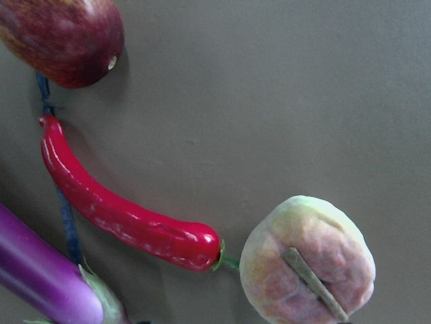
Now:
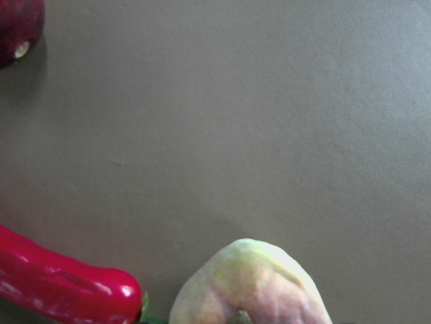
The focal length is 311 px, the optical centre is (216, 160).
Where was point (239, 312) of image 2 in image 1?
[290, 248]
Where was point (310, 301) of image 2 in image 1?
[349, 241]
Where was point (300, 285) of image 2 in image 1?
[340, 229]
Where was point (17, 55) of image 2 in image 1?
[109, 68]
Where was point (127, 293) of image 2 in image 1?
[208, 240]
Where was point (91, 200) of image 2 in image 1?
[175, 172]
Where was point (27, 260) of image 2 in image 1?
[137, 218]
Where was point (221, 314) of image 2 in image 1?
[277, 250]
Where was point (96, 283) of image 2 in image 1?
[186, 232]
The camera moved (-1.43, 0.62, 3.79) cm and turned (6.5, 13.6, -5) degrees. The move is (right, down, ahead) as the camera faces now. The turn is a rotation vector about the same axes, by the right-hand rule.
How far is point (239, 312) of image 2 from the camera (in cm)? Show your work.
Match in image 1: (290, 248)
Lens distortion: small
Corrected for the turn = (290, 248) rotated by (-6.5, -13.6, 5) degrees = (207, 288)
Parallax in x = 207 - 239 = -32 px
Pixels from centre = 207 - 216 = -9 px
Depth = (focal length × move right - pixels from centre × move ahead) / parallax = (311 × (-1.43) - (-9) × 3.79) / (-32) = (-444.73 - (-34.11)) / (-32) = -410.62 / (-32) = 12.8 cm
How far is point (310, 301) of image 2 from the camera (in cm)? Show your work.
Match in image 1: (349, 241)
Lens distortion: small
Corrected for the turn = (349, 241) rotated by (-6.5, -13.6, 5) degrees = (263, 281)
Parallax in x = 263 - 310 = -47 px
Pixels from centre = 263 - 216 = 47 px
Depth = (focal length × move right - pixels from centre × move ahead) / parallax = (311 × (-1.43) - 47 × 3.79) / (-47) = (-444.73 - 178.13) / (-47) = -622.86 / (-47) = 13.3 cm
